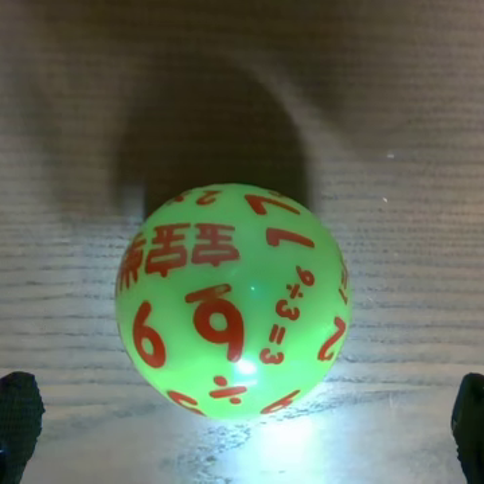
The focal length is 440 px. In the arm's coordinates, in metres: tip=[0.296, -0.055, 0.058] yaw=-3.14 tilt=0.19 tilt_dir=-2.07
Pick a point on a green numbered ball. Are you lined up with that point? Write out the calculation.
Green numbered ball: at (235, 303)
Where the gripper would land: (234, 383)
Gap right in the image ~ 0.001 m
Gap up in the image ~ 0.019 m
Image right, in the arm's axes = (cos(yaw), sin(yaw)) = (cos(-3.14), sin(-3.14)) = (-1.000, -0.002)
Image up, in the arm's axes = (-sin(yaw), cos(yaw)) = (0.002, -1.000)
Move = gap right * image right + gap up * image up = 0.001 * (-1.000, -0.002) + 0.019 * (0.002, -1.000) = (-0.001, -0.019) m
New position = tip + move = (0.296, -0.055) + (-0.001, -0.019) = (0.295, -0.074) m
Length of the move = sqrt((-0.001)**2 + (-0.019)**2) = 0.019 m
Lined up (within 0.02 m)? 0.019 < 0.02, so yes
